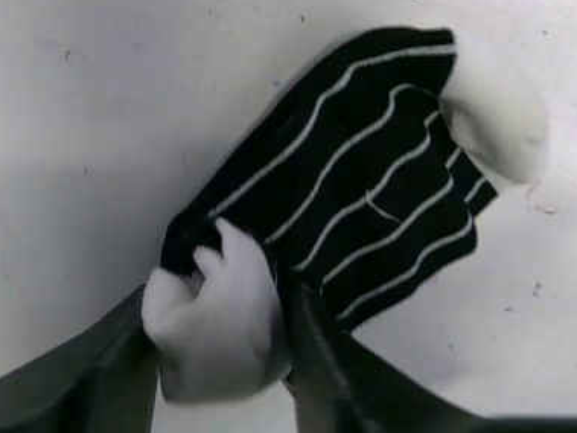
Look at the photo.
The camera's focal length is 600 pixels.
The socks at <360, 186> lie at roughly 0.17 m from the camera.
The camera sees the white wad at <215, 337> at a depth of 0.13 m.
The depth at the surface at <46, 206> is 0.14 m.
The depth at the surface at <286, 95> is 0.16 m.
The vector from the socks at <360, 186> to the surface at <317, 38> has a length of 0.04 m.
The distance from the surface at <451, 92> to the white wad at <215, 337> is 0.09 m.
Relative to the camera, the surface at <17, 22> sits at a depth of 0.12 m.
For the surface at <433, 328> versus the surface at <451, 92>, closer to the camera is the surface at <451, 92>.
